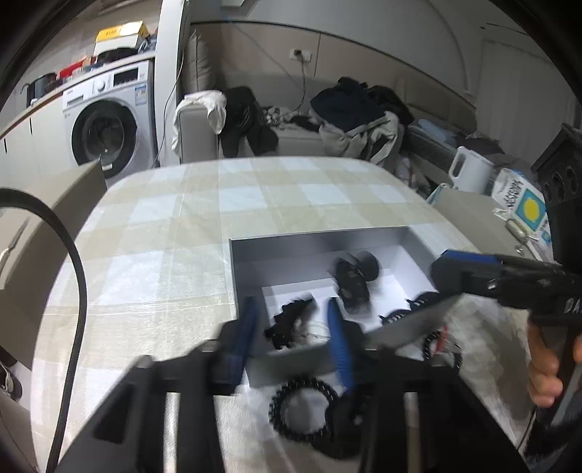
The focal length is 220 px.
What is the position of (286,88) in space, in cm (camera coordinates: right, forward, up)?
(-3.4, 128.9, 112.5)

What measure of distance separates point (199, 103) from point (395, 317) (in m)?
1.11

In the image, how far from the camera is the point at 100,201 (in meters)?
0.31

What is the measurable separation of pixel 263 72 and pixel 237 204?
5.231 feet

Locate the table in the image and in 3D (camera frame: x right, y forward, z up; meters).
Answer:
(233, 197), at (-0.093, 0.349, 0.084)

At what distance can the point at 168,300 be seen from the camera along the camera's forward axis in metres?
0.19

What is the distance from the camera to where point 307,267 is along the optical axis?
8.30 inches

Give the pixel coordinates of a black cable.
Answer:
(82, 291)

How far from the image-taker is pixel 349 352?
7.5 cm

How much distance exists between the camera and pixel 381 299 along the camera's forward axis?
0.22 metres

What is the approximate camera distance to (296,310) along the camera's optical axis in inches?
7.52

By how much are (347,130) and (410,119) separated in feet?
2.06

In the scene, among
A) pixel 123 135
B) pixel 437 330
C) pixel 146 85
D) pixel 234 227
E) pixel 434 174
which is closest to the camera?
pixel 437 330

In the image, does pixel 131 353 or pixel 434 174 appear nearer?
pixel 131 353

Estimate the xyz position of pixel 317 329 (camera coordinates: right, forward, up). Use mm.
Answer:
(23, 186, -71)

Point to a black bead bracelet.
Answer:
(304,408)

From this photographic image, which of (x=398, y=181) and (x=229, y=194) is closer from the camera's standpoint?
(x=229, y=194)

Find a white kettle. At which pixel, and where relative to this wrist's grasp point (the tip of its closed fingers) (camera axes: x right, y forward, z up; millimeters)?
[471, 175], offset (753, 539, 340)

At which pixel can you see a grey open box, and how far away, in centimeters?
(313, 245), 19.5 centimeters

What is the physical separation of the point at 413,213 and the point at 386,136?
3.501ft

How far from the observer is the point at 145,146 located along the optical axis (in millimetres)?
955

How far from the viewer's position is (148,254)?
0.23m
